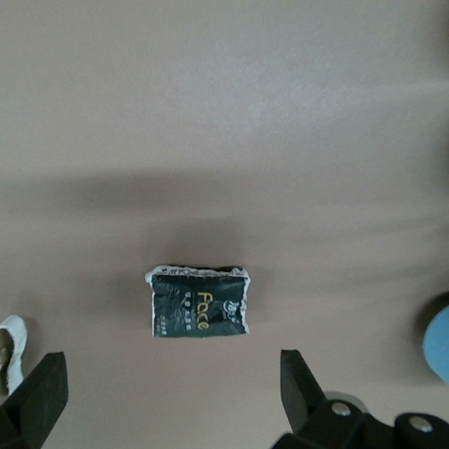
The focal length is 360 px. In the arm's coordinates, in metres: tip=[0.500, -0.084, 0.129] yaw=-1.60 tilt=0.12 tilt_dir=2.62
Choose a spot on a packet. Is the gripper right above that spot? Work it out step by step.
Packet: at (200, 301)
Going straight down, the gripper lands at: (190, 272)
Gap right in the picture: about 0.009 m
Gap up in the picture: about -0.020 m
Picture right, in the arm's axes = (cos(yaw), sin(yaw)) = (cos(-1.60), sin(-1.60)) = (-0.029, -1.000)
Picture up, in the arm's axes = (-sin(yaw), cos(yaw)) = (1.000, -0.029)
Move = gap right * picture right + gap up * picture up = 0.009 * (-0.029, -1.000) + (-0.020) * (1.000, -0.029) = (-0.020, -0.008) m
Target = tip + move = (0.500, -0.084) + (-0.020, -0.008) = (0.480, -0.092) m
Distance to move = sqrt((-0.020)^2 + (-0.008)^2) = 0.022 m
Lined up (within 0.02 m)? 0.022 >= 0.02, so no
